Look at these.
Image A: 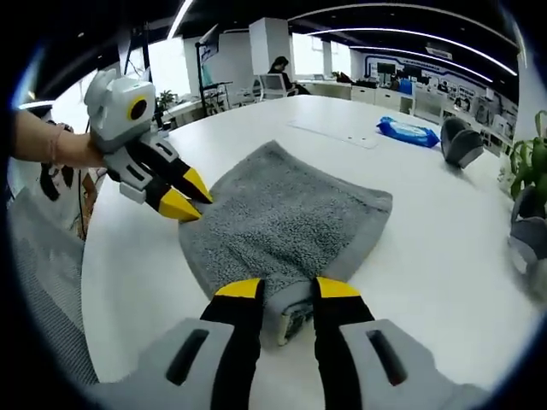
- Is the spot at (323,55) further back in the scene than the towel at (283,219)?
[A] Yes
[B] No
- A
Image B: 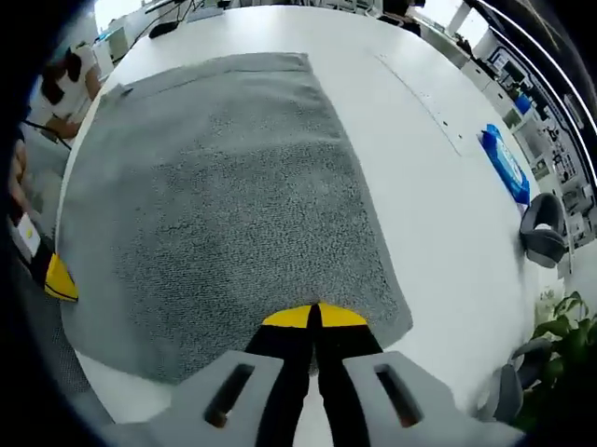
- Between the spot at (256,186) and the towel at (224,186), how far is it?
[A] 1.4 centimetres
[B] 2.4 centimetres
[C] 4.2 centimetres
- B
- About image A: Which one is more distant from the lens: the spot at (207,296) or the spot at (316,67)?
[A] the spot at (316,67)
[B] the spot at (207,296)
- A
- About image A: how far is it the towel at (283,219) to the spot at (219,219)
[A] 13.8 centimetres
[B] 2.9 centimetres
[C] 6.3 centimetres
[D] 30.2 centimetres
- C
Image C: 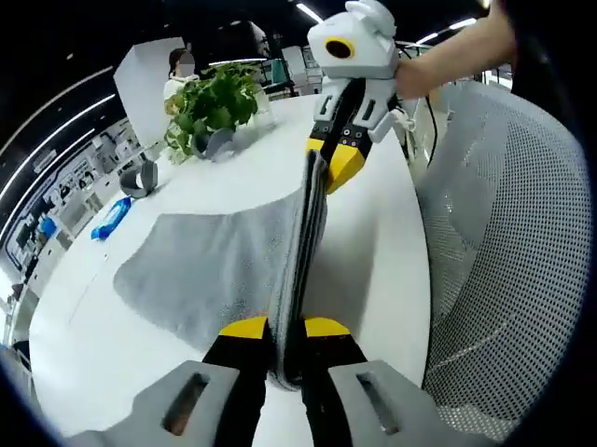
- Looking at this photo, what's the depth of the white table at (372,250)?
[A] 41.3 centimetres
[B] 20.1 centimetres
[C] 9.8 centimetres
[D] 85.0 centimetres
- B
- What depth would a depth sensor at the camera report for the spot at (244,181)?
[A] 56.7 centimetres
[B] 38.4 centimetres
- B
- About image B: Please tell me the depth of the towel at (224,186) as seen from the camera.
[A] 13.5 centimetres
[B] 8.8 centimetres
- A
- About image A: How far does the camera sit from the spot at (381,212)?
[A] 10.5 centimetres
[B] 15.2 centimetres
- B
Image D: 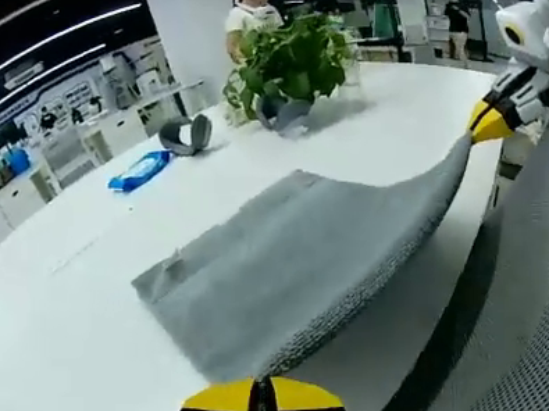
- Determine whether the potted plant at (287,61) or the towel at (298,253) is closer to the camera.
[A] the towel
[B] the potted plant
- A
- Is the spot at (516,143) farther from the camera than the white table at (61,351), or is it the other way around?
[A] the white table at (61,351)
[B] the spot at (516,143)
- B
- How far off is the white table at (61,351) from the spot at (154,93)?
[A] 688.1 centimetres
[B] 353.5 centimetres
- B
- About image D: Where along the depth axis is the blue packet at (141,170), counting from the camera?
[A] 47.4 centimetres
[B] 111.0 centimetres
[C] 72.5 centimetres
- C
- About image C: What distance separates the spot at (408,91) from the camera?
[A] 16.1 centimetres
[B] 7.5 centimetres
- A
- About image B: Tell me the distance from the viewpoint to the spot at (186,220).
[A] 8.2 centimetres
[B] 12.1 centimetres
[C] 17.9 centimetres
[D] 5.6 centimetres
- B
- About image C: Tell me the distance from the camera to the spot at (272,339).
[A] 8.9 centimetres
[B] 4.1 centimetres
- A
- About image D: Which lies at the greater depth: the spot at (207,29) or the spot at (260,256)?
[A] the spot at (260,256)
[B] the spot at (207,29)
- B
